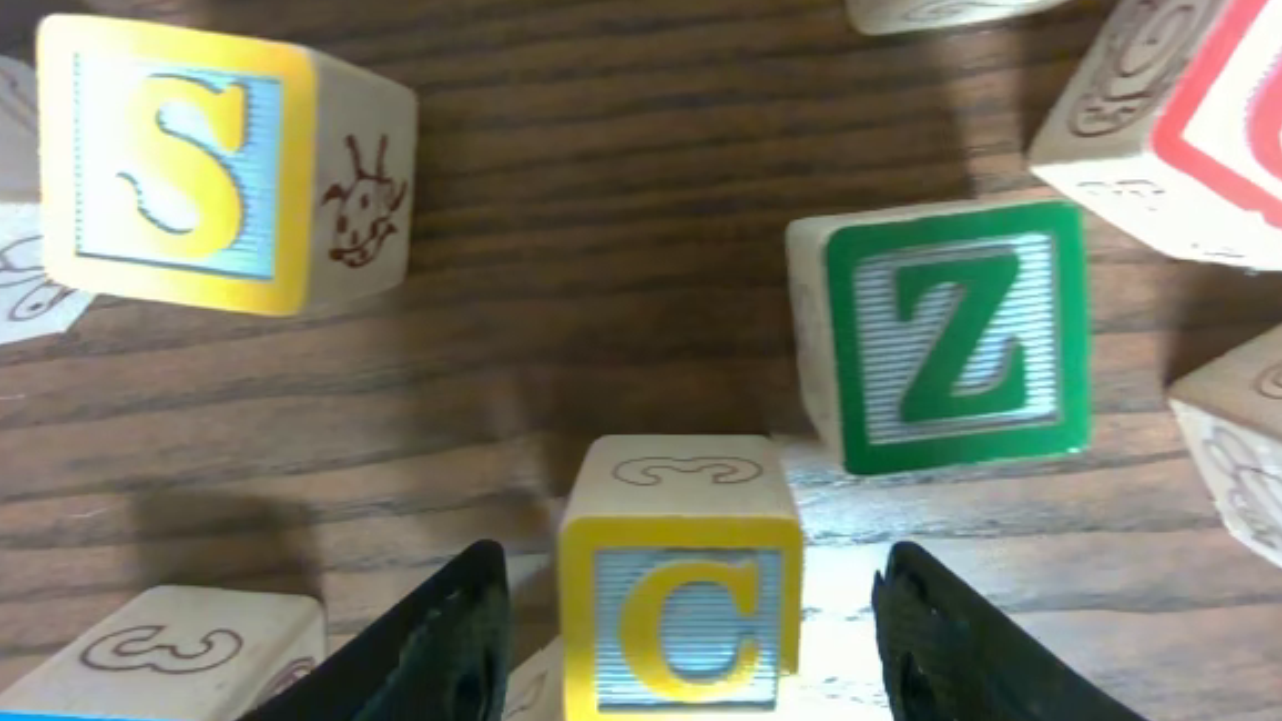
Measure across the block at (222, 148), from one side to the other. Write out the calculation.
Real span: about 3.0 cm
Edges: (203, 304), (236, 36)
Apparent span = sqrt((236 - 203)^2 + (304 - 36)^2) = 270 px
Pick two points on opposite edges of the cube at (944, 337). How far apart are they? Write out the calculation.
Real span: about 3.0 cm
Edges: (931, 207), (957, 463)
Apparent span = sqrt((957 - 931)^2 + (463 - 207)^2) = 257 px
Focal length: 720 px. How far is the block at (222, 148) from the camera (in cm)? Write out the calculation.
Distance from the camera = focal length * real span / apparent span = 720 * 3.0 / 270 = 8.0 cm
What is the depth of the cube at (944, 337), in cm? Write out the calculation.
Distance from the camera = focal length * real span / apparent span = 720 * 3.0 / 257 = 8.4 cm
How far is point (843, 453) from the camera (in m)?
0.084
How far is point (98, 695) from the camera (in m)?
0.093
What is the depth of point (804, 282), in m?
0.096
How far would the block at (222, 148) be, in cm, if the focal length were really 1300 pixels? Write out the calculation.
Distance from the camera = focal length * real span / apparent span = 1300 * 3.0 / 270 = 14.4 cm
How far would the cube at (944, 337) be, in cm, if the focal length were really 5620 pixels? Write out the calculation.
Distance from the camera = focal length * real span / apparent span = 5620 * 3.0 / 257 = 65.6 cm
